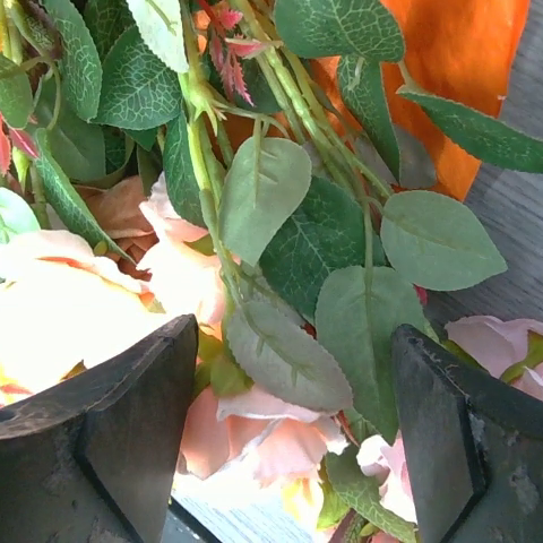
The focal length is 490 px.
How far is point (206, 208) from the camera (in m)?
0.133
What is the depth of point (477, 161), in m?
0.147
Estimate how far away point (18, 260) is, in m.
0.157
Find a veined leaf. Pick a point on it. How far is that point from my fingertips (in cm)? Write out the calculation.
Where the fingertips would meet: pixel (291, 328), depth ≈ 14.9 cm
Veined leaf: pixel (269, 170), depth ≈ 13.0 cm
Forward = object depth - fingertip depth = 13.0 - 14.9 = -1.9 cm
Right of the fingertips ≈ -0.5 cm
Down from the fingertips ≈ -4.4 cm
Total distance = √(forward² + right² + down²) = √((-1.9)² + (-0.5)² + (-4.4)²) = 4.8 cm
